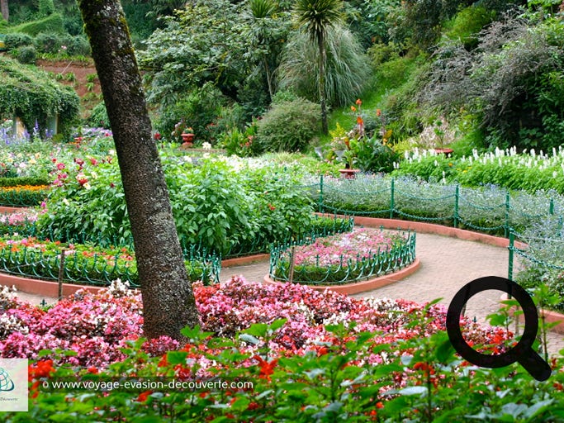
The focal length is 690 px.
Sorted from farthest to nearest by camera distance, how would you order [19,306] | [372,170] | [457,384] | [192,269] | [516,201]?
[372,170]
[516,201]
[192,269]
[19,306]
[457,384]

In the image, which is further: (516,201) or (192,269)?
(516,201)

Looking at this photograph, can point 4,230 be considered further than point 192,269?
Yes

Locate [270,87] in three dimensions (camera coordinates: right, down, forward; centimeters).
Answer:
(-48, -518, 2871)

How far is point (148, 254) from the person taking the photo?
16.0 feet

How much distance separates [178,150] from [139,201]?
69.3 feet

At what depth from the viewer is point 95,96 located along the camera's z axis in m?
42.3

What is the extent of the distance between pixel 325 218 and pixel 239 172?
174cm

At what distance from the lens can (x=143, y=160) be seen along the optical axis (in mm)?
4769

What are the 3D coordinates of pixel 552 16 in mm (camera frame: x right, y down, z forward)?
(8148, -5876, 20854)

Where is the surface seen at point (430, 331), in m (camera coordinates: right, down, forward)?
(1.09, 0.88, 5.09)

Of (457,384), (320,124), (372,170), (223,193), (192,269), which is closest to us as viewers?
(457,384)

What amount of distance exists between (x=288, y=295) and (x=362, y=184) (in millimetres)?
7973

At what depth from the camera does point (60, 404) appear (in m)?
2.06

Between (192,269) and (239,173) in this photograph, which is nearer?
(192,269)

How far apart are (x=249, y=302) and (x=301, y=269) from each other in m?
2.11

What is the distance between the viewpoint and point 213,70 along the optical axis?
29387mm

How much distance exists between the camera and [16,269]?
8.31 metres

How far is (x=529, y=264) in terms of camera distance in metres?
7.93

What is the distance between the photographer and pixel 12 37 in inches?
1713

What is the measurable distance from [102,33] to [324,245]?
17.9ft

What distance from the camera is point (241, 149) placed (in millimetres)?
23547

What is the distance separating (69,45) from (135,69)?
43.9 m
